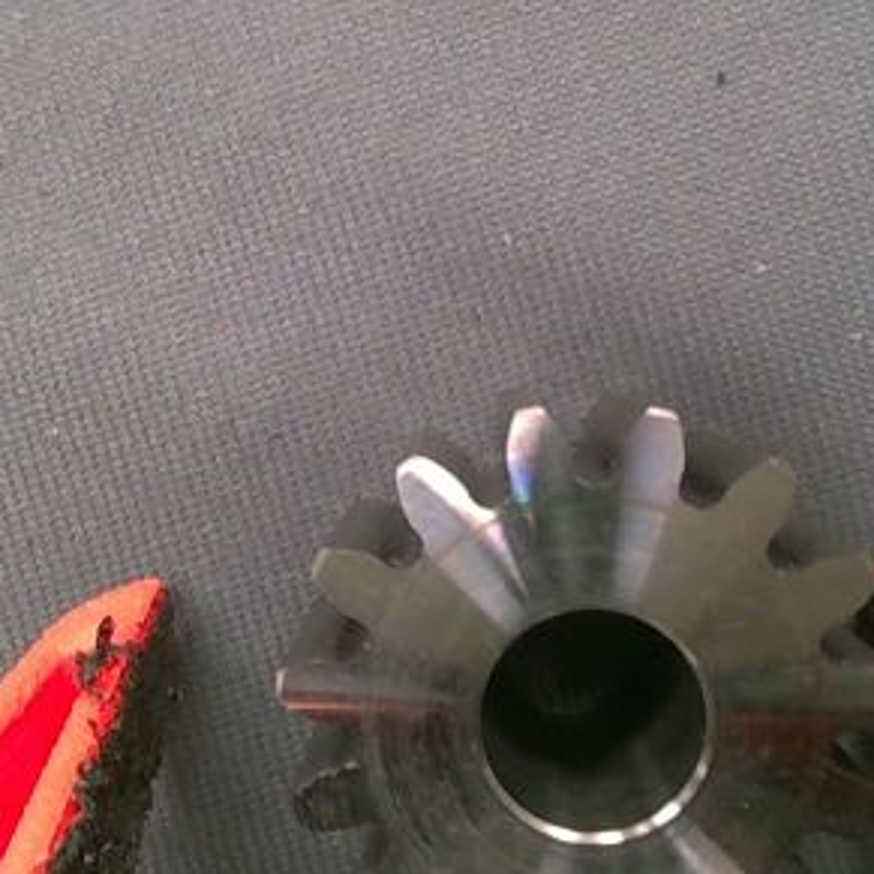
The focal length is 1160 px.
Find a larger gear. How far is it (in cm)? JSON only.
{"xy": [578, 689], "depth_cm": 8.7}
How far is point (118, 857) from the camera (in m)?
0.086
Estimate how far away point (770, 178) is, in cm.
9.9
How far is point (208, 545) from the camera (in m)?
0.100
